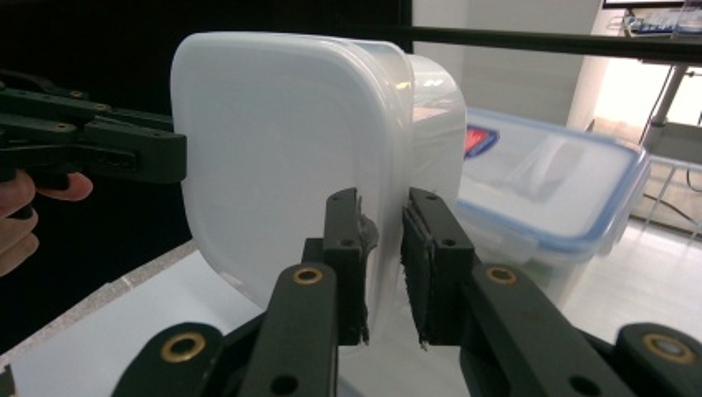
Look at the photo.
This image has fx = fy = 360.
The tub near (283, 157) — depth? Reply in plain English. I'd estimate 14.6 centimeters.
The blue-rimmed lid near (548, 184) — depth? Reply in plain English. I'd estimate 18.9 centimeters.
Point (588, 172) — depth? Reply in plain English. I'd estimate 19.5 centimeters.
